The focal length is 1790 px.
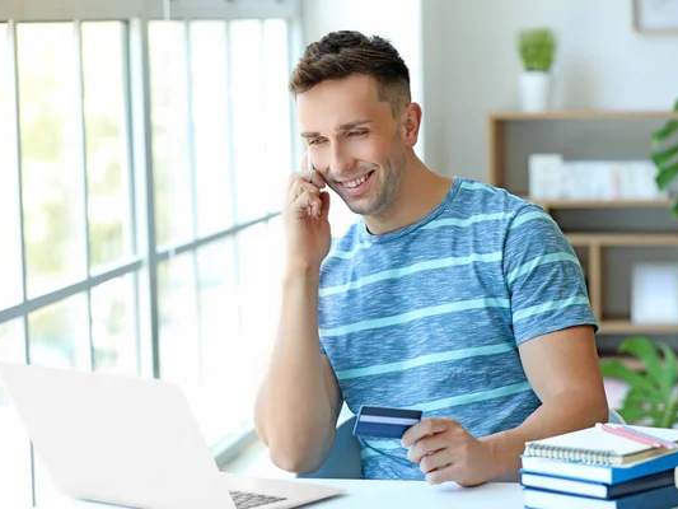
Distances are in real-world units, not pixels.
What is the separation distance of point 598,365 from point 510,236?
31cm

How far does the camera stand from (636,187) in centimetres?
831

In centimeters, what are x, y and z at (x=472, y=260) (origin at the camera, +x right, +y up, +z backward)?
(24, -1, -327)

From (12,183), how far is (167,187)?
1.42 m

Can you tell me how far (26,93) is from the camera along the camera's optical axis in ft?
12.6

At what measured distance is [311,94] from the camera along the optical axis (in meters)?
3.27

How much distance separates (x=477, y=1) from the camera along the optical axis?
8921 millimetres

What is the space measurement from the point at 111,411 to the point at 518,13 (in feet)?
22.2

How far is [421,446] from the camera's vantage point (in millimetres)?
2582

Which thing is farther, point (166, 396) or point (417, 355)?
point (417, 355)

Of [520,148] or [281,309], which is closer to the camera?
[281,309]

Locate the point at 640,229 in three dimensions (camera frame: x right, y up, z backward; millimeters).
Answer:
(1490, 123, -8857)

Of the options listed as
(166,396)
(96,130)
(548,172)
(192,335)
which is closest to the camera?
(166,396)

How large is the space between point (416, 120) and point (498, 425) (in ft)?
2.13

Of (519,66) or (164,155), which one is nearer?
(164,155)

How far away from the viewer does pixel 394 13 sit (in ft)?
24.7

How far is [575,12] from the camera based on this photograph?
28.8ft

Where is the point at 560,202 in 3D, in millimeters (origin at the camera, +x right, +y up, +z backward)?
(1032, 240, -8354)

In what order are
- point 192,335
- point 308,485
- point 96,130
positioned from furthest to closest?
point 192,335 → point 96,130 → point 308,485

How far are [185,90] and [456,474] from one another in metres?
2.95

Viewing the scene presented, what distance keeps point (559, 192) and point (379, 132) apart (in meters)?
5.16

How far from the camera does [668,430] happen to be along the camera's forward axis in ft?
7.87

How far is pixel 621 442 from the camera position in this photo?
7.47ft
